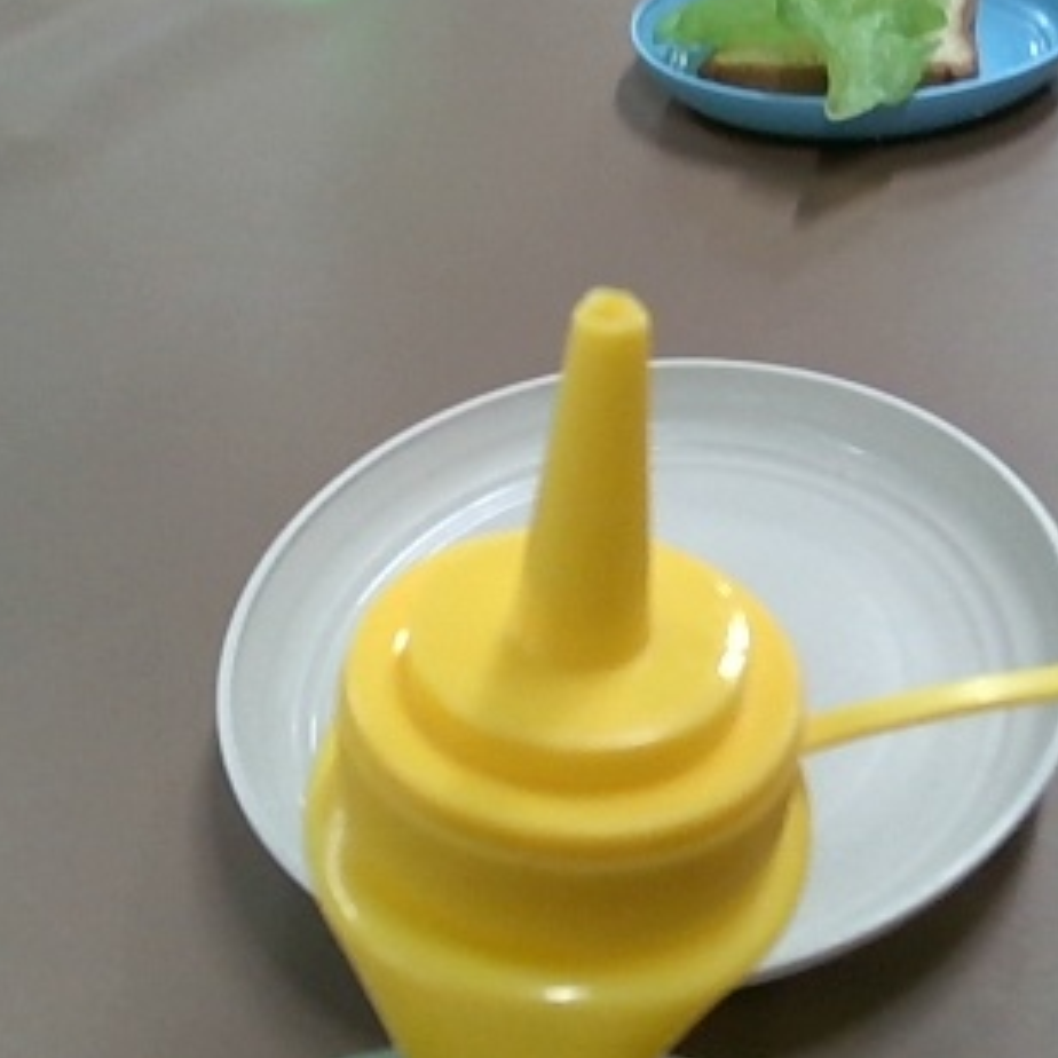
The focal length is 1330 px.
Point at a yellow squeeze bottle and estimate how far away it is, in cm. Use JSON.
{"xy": [558, 795], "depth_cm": 9.8}
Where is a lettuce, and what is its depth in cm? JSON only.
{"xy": [863, 18], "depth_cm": 53.9}
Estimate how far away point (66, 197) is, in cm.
57.1
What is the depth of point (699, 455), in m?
0.376
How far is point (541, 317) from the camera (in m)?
0.459
